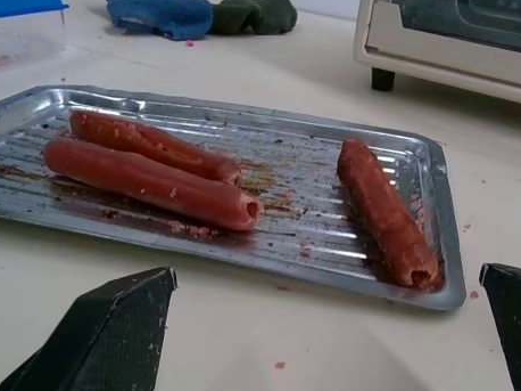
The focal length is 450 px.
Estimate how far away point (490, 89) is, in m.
0.326
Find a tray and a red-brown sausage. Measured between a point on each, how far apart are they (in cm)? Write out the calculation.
Tray: at (309, 238), depth ≈ 19.2 cm
Red-brown sausage: at (408, 255), depth ≈ 16.3 cm
Offset across the image ≈ 3.7 cm
Depth offset = 19.2 - 16.3 = 2.9 cm
Straight-line distance = √(offset across the image² + depth offset²) = √(3.7² + 2.9²) = 4.7 cm
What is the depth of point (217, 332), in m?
0.148
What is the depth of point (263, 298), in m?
0.164
